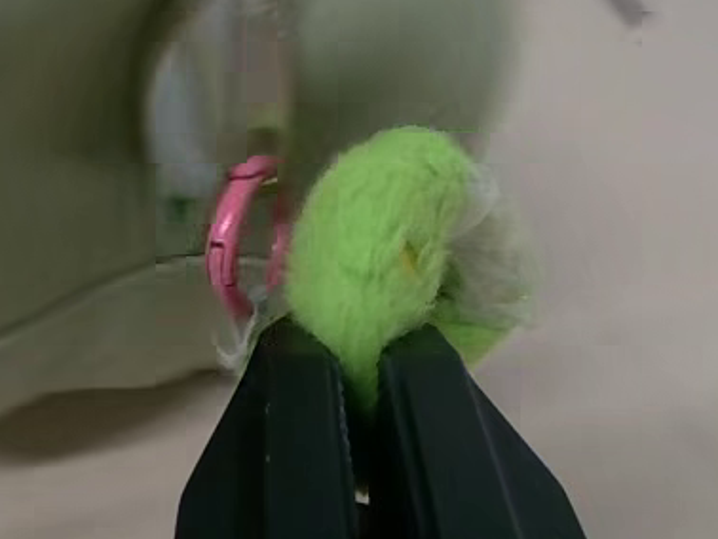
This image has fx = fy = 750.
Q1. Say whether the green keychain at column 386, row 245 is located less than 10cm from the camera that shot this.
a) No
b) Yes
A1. b

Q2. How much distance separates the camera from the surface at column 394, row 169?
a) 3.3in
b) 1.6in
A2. a

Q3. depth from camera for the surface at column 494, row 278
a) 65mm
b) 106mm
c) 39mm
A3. b

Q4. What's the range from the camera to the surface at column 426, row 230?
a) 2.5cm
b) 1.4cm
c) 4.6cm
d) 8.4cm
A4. d

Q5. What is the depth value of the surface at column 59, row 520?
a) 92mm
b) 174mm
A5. b

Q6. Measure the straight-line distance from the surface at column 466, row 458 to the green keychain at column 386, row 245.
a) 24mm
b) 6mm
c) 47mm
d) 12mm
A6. a

